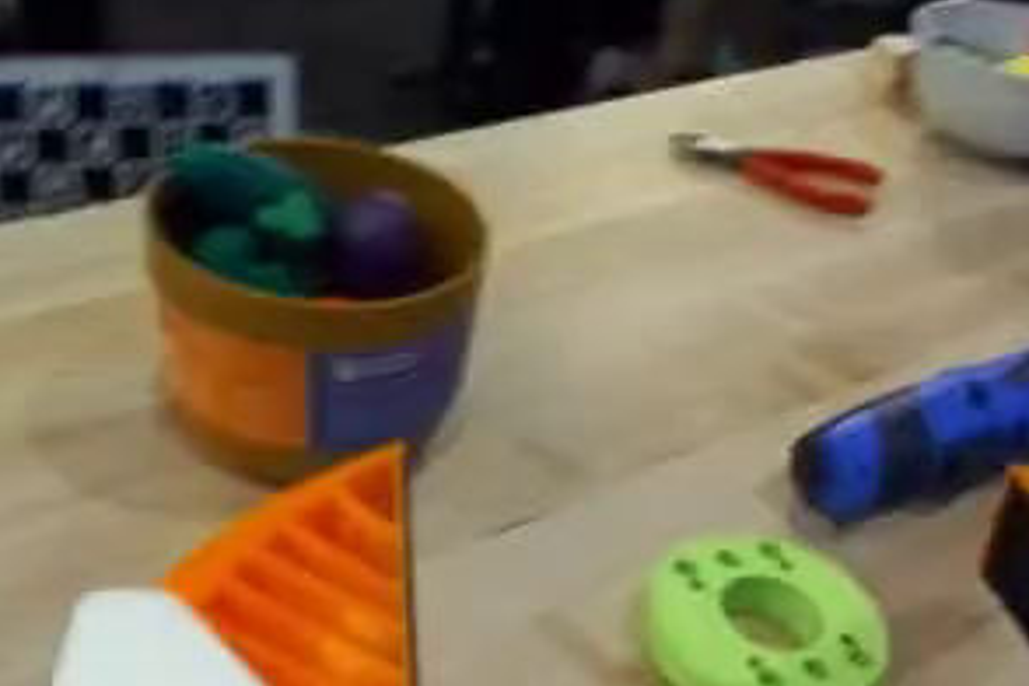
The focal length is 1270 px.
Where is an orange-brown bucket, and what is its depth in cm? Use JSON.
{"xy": [313, 383], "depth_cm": 48.2}
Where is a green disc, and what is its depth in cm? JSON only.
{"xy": [771, 645], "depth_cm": 48.2}
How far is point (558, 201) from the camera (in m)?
0.760
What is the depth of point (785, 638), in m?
0.483
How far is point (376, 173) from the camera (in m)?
0.562
